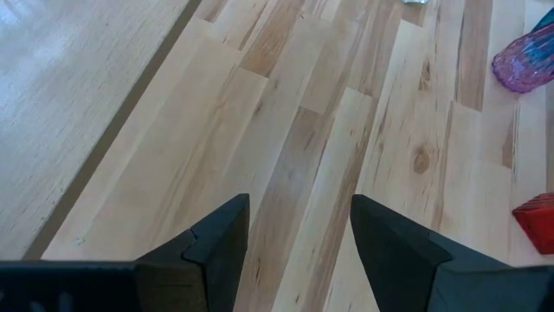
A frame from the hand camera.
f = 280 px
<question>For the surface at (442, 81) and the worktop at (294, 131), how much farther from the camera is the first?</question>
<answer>56 mm</answer>
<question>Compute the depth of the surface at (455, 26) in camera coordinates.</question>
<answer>403 mm</answer>
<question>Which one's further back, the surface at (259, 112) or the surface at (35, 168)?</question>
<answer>The surface at (259, 112)</answer>
